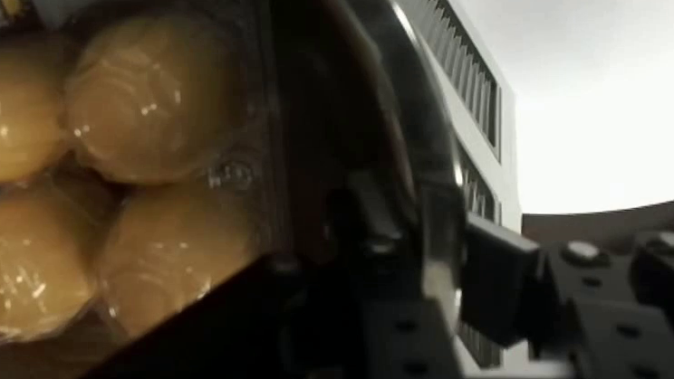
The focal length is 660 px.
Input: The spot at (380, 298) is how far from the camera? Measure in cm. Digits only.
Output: 11.0
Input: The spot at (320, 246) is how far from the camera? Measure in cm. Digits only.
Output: 18.8
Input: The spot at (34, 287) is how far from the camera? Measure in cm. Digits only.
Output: 18.1
